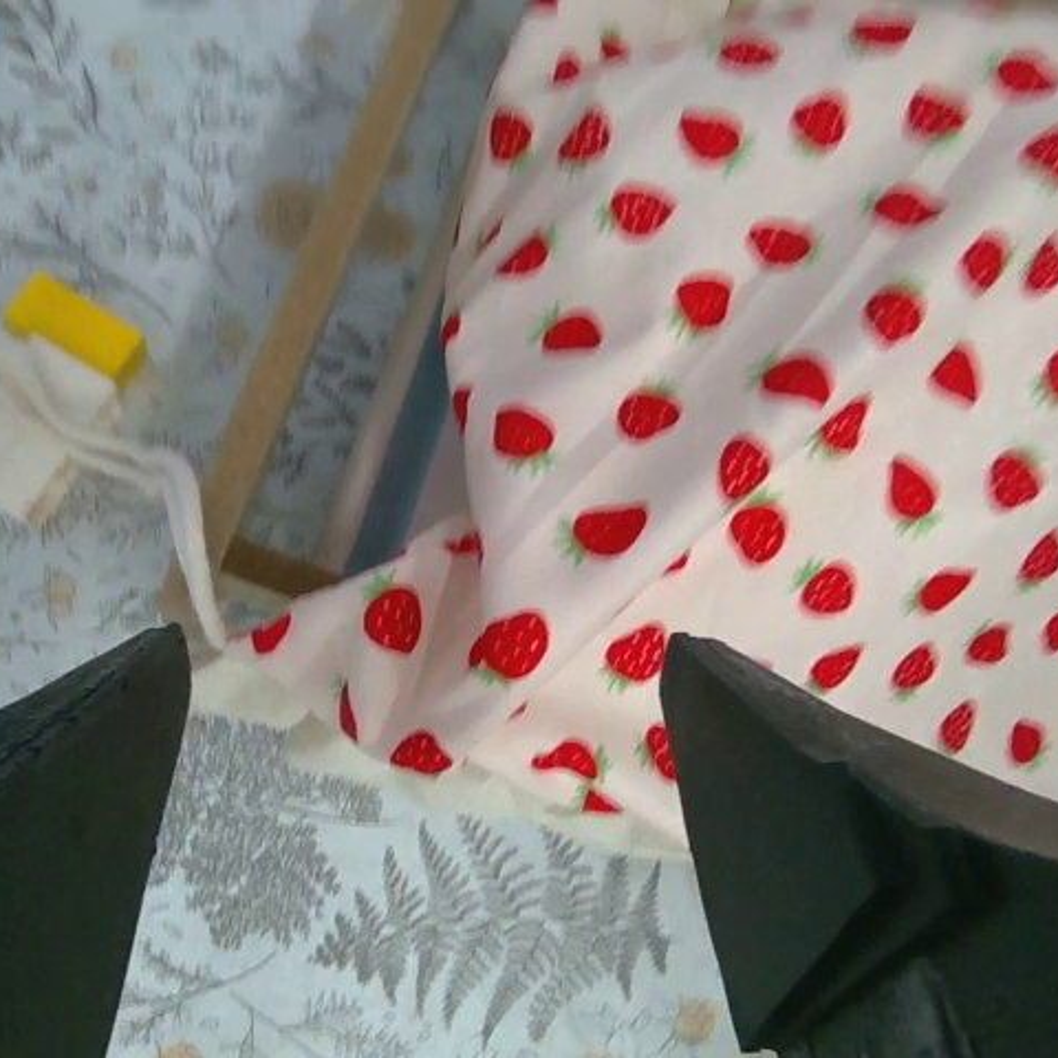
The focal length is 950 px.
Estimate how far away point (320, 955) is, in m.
0.382
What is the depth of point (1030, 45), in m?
0.264
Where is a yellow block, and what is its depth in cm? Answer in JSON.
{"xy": [54, 314], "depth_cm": 37.7}
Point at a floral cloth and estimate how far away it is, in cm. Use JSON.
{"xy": [911, 274], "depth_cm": 24.4}
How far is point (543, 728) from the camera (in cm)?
24.7
